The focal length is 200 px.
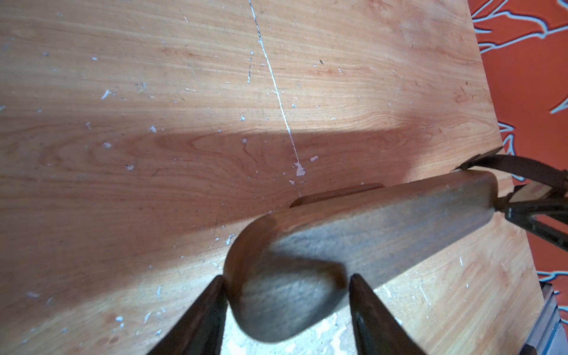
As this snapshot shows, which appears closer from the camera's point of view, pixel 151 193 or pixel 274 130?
pixel 151 193

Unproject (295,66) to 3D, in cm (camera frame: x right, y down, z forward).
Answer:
(0.9, -10.2, 20.6)

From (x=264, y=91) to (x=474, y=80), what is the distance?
508 mm

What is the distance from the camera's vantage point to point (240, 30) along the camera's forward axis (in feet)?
0.60

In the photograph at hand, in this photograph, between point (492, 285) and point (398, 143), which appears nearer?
point (398, 143)

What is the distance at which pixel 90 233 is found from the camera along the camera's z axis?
0.382 feet

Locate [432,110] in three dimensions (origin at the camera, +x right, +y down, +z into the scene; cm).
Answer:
(23.6, -9.3, 32.3)

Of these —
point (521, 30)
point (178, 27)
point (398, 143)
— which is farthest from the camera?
point (521, 30)

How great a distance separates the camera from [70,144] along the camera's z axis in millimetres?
118

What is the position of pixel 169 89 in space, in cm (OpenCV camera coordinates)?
(-8.8, -5.7, 14.7)

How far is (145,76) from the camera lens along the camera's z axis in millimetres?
141

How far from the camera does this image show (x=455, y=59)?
1.308ft

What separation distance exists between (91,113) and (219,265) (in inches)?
4.88

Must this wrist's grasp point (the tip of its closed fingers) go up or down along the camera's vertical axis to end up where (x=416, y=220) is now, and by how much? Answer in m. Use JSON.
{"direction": "up", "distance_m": 0.025}

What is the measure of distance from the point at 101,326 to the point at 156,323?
0.03 meters

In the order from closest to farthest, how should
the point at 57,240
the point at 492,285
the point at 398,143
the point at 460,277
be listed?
the point at 57,240
the point at 398,143
the point at 460,277
the point at 492,285

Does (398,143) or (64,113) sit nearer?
(64,113)

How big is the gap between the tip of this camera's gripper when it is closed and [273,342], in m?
0.02

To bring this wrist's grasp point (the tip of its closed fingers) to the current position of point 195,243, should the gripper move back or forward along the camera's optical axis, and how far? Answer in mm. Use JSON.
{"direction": "forward", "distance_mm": 45}

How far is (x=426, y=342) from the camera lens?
237mm

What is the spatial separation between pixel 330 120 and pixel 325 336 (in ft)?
0.64

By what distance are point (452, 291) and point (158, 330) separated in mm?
352

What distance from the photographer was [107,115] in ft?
0.42

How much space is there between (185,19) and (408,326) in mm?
363

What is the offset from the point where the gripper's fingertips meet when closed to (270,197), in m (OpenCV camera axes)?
(-0.014, -0.030, 0.077)

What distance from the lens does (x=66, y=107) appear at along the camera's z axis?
4.70 inches

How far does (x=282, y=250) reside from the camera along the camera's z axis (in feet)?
0.23
